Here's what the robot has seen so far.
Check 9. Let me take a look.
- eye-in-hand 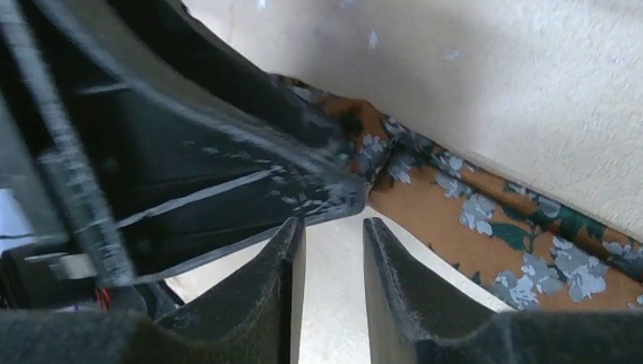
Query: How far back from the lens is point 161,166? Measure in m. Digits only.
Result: 0.145
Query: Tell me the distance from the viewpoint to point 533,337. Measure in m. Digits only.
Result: 0.033
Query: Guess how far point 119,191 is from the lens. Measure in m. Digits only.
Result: 0.144
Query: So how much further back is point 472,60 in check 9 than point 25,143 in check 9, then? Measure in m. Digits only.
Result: 0.044
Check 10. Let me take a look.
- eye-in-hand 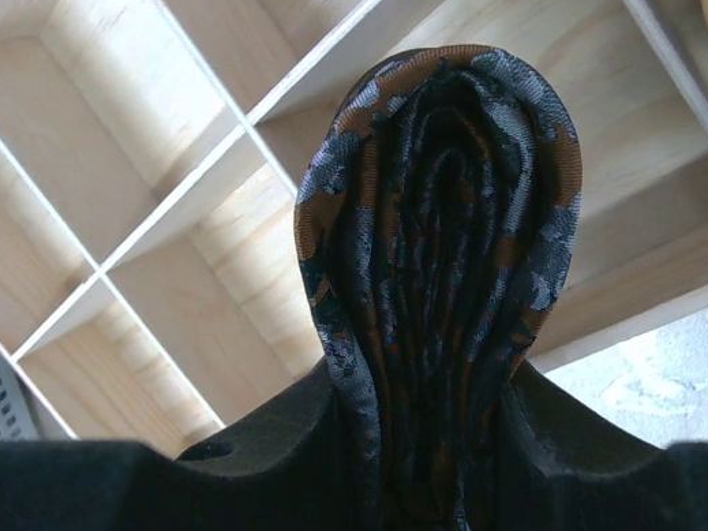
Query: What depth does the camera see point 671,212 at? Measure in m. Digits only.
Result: 0.177
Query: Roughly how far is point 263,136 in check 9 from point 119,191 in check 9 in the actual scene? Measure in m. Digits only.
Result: 0.045
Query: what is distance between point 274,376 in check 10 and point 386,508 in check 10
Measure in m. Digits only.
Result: 0.187
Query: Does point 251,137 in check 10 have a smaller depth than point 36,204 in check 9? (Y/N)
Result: N
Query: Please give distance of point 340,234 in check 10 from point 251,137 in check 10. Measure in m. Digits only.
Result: 0.107
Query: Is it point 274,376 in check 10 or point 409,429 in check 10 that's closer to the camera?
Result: point 409,429 in check 10
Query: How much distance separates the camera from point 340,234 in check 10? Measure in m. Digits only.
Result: 0.092
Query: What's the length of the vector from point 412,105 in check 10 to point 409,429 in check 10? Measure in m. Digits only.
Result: 0.054
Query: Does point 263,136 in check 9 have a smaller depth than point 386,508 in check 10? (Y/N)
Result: N
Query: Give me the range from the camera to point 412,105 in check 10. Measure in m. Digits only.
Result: 0.088
